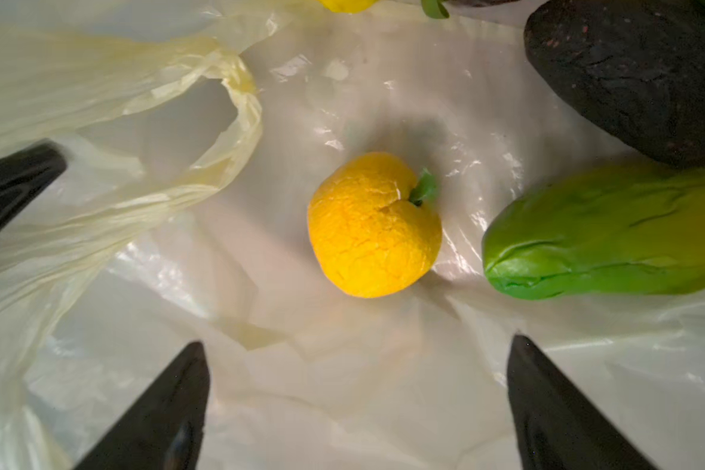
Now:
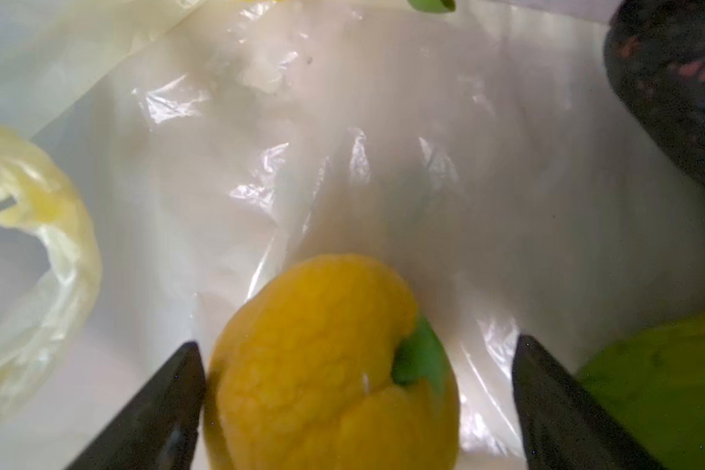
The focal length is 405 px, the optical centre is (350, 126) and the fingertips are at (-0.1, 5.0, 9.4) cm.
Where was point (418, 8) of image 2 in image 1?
[429, 16]
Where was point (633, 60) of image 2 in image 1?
[530, 41]
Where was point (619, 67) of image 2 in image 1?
[527, 49]
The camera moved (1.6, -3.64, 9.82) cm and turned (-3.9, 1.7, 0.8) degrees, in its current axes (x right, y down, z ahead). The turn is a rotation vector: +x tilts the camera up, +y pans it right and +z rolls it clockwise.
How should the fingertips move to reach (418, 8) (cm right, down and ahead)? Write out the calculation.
Match in image 1: (429, 16)
Lens distortion: small, but non-square pixels can throw off triangulation
Depth by eye ≈ 11.3 cm
Right of the camera ≈ 1.9 cm
Down from the camera ≈ -3.1 cm
From the fingertips = (right, down, depth) - fingertips = (1.9, -3.1, 11.3) - (-0.1, 5.0, 9.4) = (2.0, -8.1, 1.9) cm
If I closed now, would that point be between the fingertips? no
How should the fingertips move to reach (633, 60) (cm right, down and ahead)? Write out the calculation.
Match in image 1: (530, 41)
Lens distortion: small
Without the rotation = (530, 41) rotated by (3.9, -1.7, -0.8) degrees = (517, 11)
Parallax in x = 517 - 633 = -116 px
Pixels from centre = 517 - 350 = 167 px
Depth = (focal length * move right - pixels from centre * move ahead) / parallax = (405 * 1.6 - 167 * 9.82) / (-116) = (648 - 1639.94) / (-116) = -991.94 / (-116) = 8.6 cm
Right of the camera = (x - centre x) * depth / focal length = (633 - 350) * 8.6 / 405 = 6.0 cm
Down from the camera = (y - centre y) * depth / focal length = (60 - 126) * 8.6 / 405 = -1.4 cm
From the fingertips = (right, down, depth) - fingertips = (6.0, -1.4, 8.6) - (-0.1, 5.0, 9.4) = (6.1, -6.4, -0.8) cm
If I closed now, would that point be between the fingertips? no
